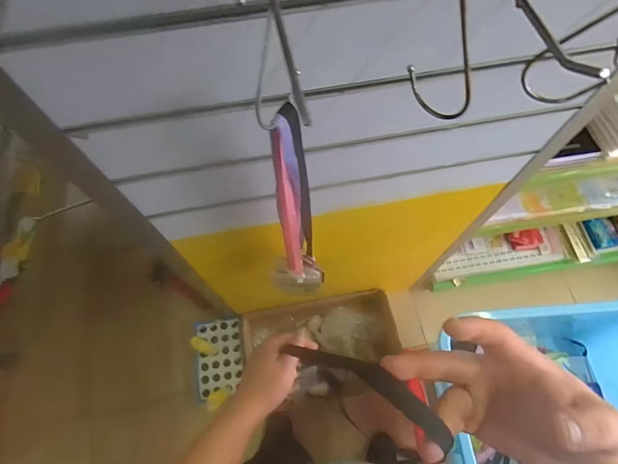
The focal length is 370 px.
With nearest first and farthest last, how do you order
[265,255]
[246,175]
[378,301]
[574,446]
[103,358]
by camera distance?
[574,446], [246,175], [265,255], [378,301], [103,358]

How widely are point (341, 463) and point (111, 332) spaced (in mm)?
1384

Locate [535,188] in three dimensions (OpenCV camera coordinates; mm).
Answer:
(624, -121, 1031)

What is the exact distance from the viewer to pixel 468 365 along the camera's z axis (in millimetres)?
255

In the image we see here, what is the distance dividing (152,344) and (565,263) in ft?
5.244

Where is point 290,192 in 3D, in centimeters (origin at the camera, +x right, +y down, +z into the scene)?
(-2.1, -4.6, 43.2)

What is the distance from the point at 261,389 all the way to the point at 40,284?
1542 mm

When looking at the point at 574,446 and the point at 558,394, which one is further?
the point at 558,394

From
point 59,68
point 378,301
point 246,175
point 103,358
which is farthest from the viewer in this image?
point 103,358

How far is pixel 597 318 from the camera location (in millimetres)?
874

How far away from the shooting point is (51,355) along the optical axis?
1.412 metres

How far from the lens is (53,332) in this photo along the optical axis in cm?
148.8

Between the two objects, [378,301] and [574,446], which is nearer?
[574,446]

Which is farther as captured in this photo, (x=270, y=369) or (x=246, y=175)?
(x=246, y=175)

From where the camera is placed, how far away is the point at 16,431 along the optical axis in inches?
50.20

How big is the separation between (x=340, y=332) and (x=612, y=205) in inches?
35.17

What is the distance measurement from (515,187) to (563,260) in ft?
2.788

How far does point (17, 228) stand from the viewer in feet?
5.156

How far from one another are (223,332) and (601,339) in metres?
1.071

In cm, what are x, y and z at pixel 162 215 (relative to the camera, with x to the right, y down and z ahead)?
(-23.4, -2.6, 59.7)

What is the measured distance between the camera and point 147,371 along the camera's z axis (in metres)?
1.425

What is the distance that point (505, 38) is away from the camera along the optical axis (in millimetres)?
357

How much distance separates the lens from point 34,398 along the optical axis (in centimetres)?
132.0
